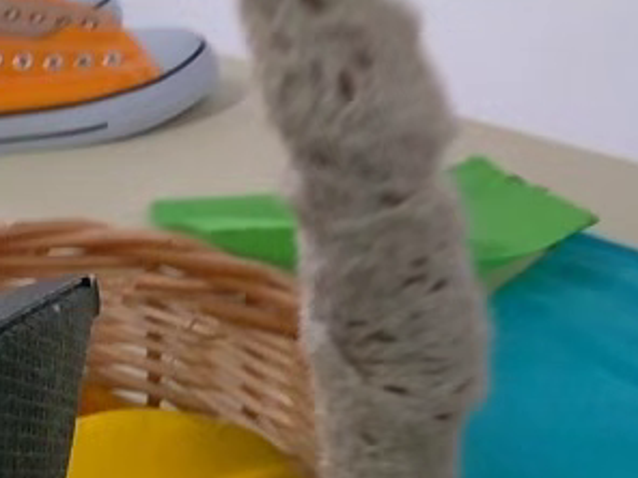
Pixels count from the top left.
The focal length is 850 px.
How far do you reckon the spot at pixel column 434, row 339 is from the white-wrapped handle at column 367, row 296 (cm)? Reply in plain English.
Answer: The distance separating the spot at pixel column 434, row 339 and the white-wrapped handle at column 367, row 296 is roughly 0.8 centimetres.
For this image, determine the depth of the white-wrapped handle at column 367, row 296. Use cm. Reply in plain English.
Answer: Seen from the camera, the white-wrapped handle at column 367, row 296 lies at a depth of 8.3 centimetres.
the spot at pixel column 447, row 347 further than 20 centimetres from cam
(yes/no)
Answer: No.
